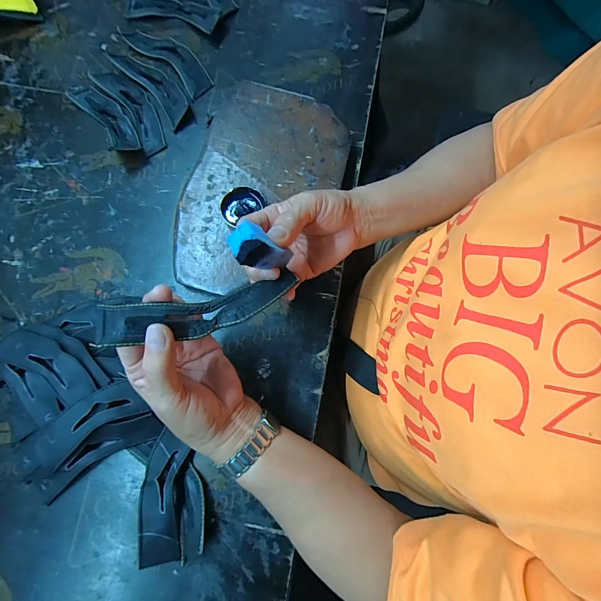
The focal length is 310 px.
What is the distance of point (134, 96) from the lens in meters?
0.406

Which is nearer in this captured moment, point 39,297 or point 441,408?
point 441,408

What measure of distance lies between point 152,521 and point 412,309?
306 millimetres

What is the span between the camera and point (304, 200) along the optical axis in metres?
0.252

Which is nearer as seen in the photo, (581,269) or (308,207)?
(581,269)

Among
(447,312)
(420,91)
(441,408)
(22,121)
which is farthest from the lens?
(420,91)

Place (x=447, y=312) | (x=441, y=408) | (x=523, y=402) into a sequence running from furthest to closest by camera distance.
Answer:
(x=447, y=312) > (x=441, y=408) > (x=523, y=402)

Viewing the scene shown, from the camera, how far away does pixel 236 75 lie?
0.411m

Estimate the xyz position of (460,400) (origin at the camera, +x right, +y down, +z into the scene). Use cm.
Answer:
(10.2, 6.4, 19.6)

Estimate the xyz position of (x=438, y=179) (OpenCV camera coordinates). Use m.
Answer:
(0.138, -0.121, 0.307)

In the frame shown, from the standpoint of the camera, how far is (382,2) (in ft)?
1.415

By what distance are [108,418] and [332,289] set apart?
255 millimetres

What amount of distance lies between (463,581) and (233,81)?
550 millimetres

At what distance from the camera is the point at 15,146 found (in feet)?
1.307

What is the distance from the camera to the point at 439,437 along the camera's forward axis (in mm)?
212

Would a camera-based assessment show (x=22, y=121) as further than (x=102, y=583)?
Yes

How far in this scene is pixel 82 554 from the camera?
0.293 meters

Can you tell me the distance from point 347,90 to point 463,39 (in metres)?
1.314

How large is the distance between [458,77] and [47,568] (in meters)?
1.763

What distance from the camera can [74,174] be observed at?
38.7 cm

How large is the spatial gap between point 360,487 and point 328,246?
0.224 meters

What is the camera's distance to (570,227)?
173 millimetres

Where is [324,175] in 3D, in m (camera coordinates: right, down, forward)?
(0.028, -0.146, 0.358)
